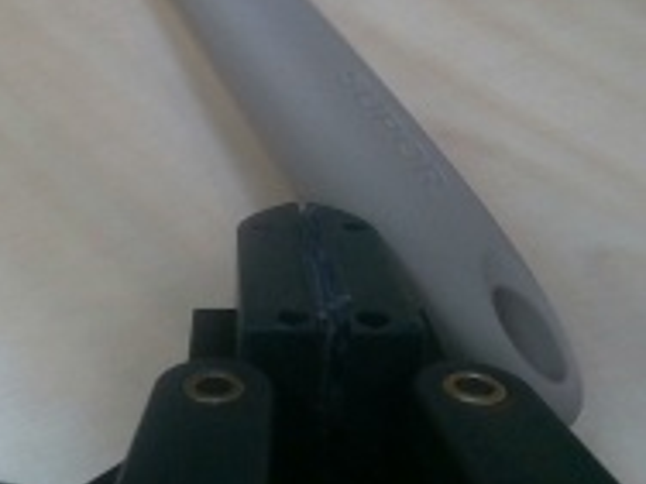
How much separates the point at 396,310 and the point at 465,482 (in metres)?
0.02

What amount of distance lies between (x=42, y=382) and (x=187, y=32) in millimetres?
68

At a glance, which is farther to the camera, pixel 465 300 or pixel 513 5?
pixel 513 5

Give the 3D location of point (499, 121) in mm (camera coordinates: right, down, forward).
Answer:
(30, -21, 132)

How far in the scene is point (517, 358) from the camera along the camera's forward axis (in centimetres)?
8.7

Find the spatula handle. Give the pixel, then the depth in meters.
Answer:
(307,66), 0.099 meters

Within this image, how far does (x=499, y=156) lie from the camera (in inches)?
5.09

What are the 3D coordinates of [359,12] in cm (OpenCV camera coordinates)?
(0.6, -4.3, 14.0)

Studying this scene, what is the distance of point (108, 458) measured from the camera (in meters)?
0.10

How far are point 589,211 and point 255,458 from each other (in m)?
0.08

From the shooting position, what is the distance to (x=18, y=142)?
0.12m

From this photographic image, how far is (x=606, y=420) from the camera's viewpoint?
0.11 meters

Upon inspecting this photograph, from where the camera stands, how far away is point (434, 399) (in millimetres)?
72

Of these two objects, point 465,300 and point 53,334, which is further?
point 53,334

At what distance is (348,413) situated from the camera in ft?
0.26

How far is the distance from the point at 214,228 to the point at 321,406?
1.98 inches

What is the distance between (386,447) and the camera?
7.9 cm

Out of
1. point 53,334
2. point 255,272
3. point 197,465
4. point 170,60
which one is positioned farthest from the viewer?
point 170,60
